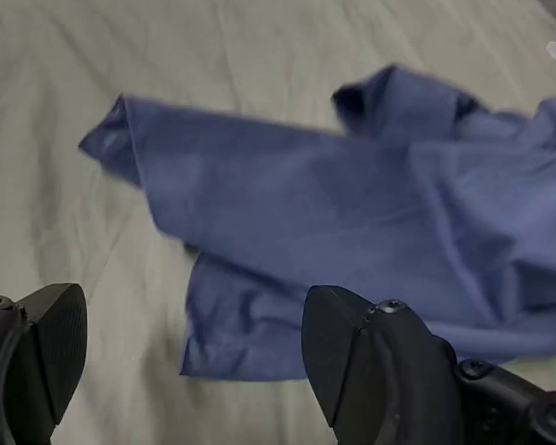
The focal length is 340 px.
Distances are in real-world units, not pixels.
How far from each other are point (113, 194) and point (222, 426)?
0.131 m

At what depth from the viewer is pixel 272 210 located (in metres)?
0.181

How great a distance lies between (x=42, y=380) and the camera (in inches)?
2.55

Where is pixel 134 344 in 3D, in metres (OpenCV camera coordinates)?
(-0.063, 0.060, 0.144)

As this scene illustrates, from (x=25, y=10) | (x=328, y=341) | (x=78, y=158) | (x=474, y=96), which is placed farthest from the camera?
(x=474, y=96)

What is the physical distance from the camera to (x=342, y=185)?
0.197m

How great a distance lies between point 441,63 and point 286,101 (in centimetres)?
21.9

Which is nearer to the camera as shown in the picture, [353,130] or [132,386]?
[132,386]

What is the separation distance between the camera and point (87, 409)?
12.6cm

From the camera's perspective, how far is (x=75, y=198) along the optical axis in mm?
157

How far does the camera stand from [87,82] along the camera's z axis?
0.184 m

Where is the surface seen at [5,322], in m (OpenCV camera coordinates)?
(-0.058, 0.027, 0.057)

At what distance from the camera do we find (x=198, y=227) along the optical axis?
16.7cm

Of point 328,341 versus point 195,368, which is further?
point 195,368

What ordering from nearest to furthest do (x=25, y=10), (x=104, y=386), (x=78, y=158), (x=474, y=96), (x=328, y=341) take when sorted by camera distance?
1. (x=328, y=341)
2. (x=104, y=386)
3. (x=78, y=158)
4. (x=25, y=10)
5. (x=474, y=96)

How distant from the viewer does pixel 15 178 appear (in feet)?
0.481

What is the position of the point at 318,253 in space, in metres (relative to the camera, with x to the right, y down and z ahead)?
(0.022, 0.017, 0.181)

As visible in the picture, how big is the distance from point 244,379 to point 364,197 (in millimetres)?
119

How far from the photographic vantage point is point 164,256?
6.43 inches

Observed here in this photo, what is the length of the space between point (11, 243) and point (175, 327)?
0.095 metres

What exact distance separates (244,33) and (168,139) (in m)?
0.134

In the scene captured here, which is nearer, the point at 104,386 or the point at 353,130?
the point at 104,386

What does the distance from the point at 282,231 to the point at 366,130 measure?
0.105 meters
